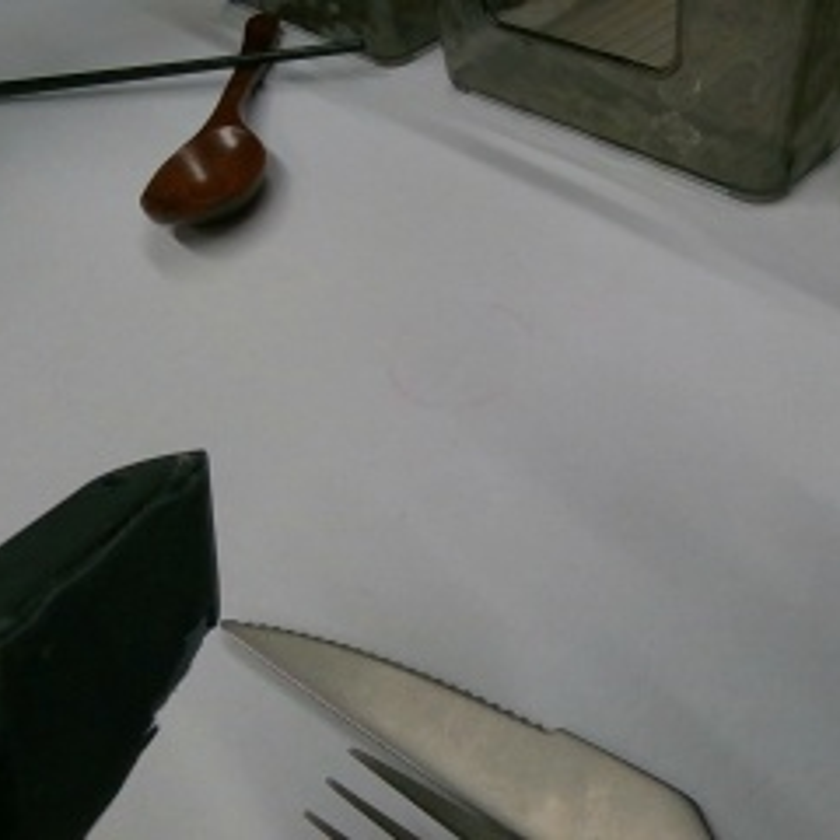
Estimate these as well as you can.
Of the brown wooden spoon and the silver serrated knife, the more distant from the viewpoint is the brown wooden spoon.
